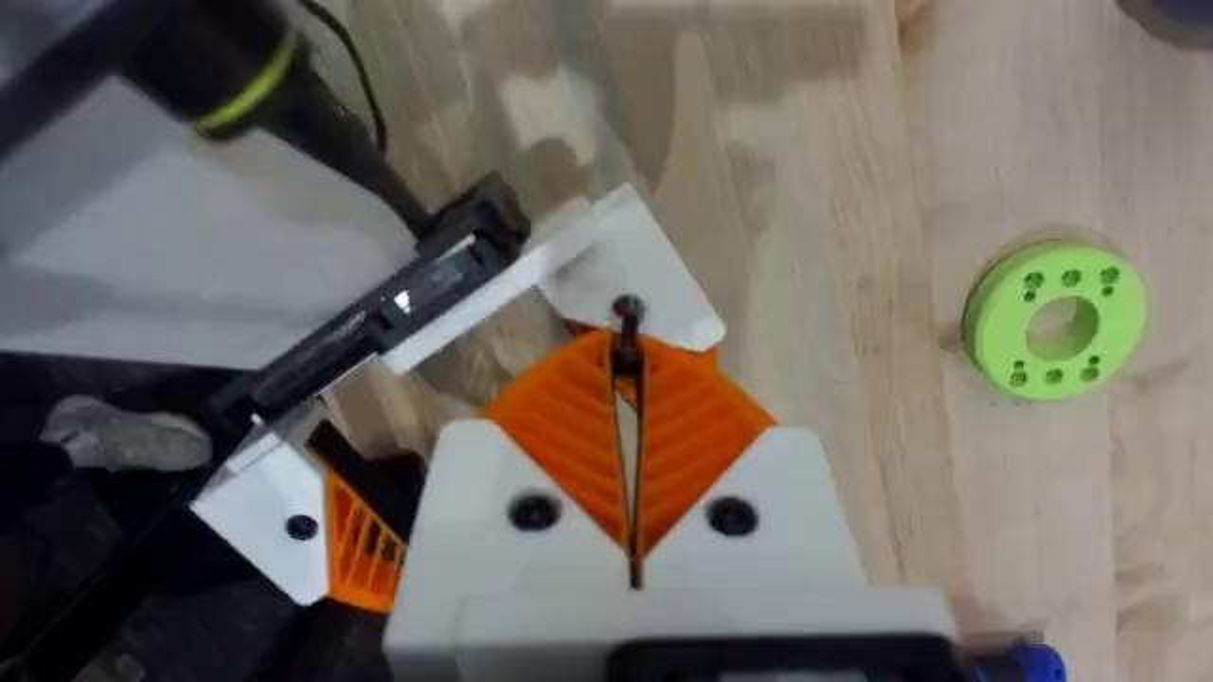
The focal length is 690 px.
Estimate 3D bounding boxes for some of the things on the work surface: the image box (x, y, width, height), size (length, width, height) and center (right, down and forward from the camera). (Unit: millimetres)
green plastic ring: [963, 241, 184, 159]; [91, 86, 23]; [240, -13, 376] mm

